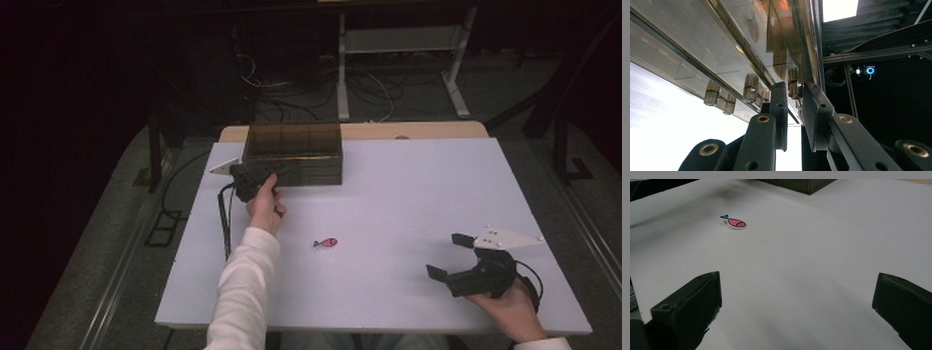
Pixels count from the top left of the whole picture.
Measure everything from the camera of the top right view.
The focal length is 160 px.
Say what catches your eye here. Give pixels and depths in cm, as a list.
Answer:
- box (737, 43): 6.3 cm

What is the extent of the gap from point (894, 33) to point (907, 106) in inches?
23.67

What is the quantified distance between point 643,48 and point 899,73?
5.440 ft

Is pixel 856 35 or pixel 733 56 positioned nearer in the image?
pixel 733 56

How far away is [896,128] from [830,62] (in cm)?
74.9

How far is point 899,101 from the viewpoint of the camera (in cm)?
123.5

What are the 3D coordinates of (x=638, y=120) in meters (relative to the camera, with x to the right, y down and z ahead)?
(-0.086, 0.021, 0.093)

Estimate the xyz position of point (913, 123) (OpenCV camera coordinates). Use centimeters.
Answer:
(98.8, 28.4, 114.6)

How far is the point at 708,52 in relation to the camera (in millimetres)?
68

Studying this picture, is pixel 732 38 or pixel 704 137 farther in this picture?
pixel 704 137

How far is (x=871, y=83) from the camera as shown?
137.4 cm

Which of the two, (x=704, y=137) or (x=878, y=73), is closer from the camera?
(x=704, y=137)

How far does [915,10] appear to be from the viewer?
1786 mm

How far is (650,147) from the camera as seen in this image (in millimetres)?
97

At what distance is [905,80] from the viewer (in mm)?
1277

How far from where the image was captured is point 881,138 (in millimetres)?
1162

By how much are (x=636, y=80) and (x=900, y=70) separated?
1.67 meters

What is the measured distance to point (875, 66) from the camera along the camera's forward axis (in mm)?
1421
